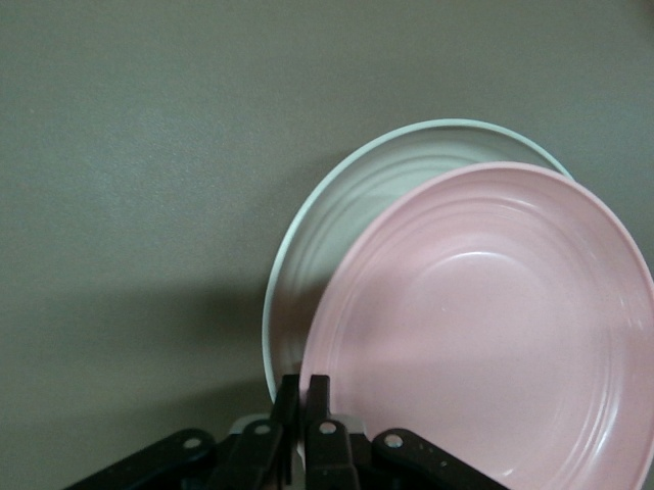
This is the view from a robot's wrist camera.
Report the depth value at the pink plate at [491, 338]. Measure in meters. Format: JSON

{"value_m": 0.192}

Report the depth value at the spot at pixel [480, 113]. Measure in meters. Format: JSON

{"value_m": 0.221}

Report the depth value at the beige plate at [337, 218]. Measure in meters. Format: JSON

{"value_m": 0.188}

Report the depth value at the spot at pixel [555, 26]. Measure in meters. Format: JSON

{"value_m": 0.232}

Report the depth value at the spot at pixel [618, 273]. Measure in meters. Format: JSON

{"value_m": 0.191}

Report the depth value at the spot at pixel [444, 108]. Measure in meters. Format: JSON

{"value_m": 0.215}

